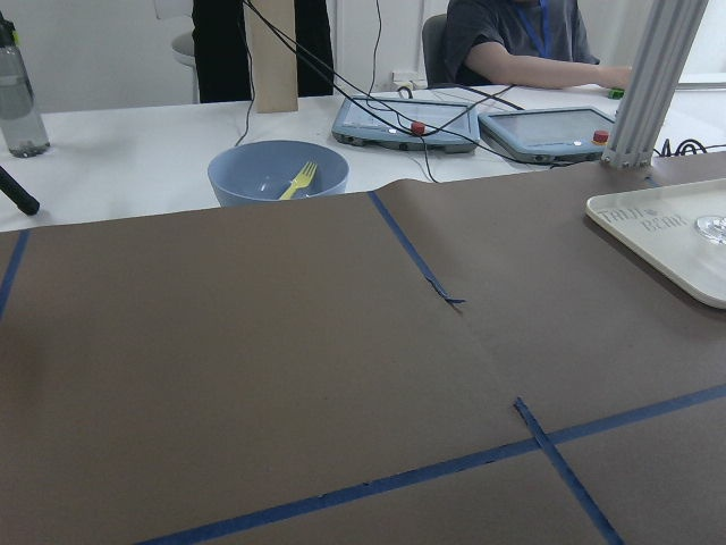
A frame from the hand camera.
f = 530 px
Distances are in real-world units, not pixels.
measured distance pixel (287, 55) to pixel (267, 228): 0.656 meters
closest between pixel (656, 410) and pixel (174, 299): Pixel (656, 410)
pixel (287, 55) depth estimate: 1.105 meters
